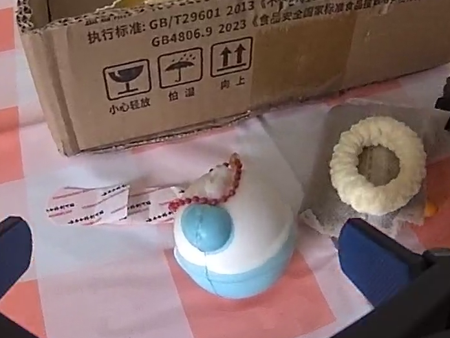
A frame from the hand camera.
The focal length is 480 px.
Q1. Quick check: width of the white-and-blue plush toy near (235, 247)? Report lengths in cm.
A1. 4.5

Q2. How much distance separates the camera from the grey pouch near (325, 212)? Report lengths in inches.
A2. 8.0

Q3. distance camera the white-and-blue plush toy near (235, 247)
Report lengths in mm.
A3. 158

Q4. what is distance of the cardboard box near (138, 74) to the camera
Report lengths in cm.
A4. 21.2

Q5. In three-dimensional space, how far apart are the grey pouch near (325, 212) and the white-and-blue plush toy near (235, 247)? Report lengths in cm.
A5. 6.4

